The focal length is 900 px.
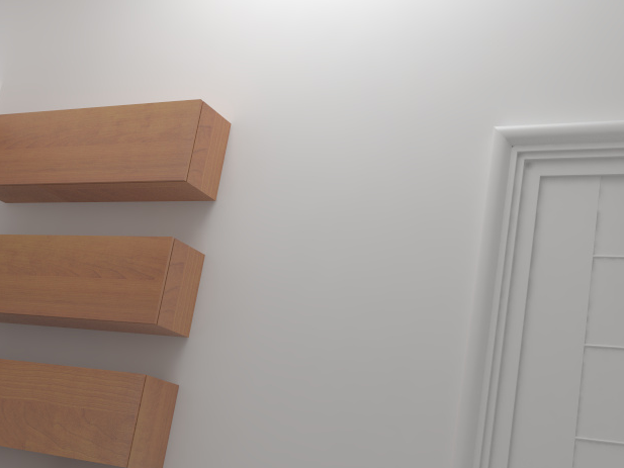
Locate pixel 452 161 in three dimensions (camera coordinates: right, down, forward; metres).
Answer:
(0.36, -0.19, 2.32)

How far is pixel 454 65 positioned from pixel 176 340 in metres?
1.07

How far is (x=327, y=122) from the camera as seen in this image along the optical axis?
2.54 meters

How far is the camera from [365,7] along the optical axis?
2.61 metres

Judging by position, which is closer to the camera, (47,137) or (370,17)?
(370,17)

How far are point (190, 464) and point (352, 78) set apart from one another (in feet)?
3.79

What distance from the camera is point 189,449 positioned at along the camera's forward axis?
7.84ft

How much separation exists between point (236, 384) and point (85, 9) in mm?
1531

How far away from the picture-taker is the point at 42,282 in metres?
2.61

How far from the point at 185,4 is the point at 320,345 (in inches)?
50.5

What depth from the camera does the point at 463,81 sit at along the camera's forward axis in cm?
238

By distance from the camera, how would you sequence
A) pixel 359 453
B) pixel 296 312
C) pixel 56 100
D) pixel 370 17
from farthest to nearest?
pixel 56 100, pixel 370 17, pixel 296 312, pixel 359 453

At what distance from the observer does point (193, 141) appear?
8.30 ft

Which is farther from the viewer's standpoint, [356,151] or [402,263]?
[356,151]

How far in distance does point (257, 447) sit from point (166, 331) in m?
0.42

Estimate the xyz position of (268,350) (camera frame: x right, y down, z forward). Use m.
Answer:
(-0.12, 0.31, 2.38)

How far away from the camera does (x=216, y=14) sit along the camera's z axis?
9.41ft

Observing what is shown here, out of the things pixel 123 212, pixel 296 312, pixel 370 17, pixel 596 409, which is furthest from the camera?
pixel 123 212

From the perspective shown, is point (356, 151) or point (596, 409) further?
point (356, 151)

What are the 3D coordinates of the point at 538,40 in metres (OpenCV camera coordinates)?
(0.58, -0.49, 2.32)

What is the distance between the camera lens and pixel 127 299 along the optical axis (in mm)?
2442

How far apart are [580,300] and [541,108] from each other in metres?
0.51

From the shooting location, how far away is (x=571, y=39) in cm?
228
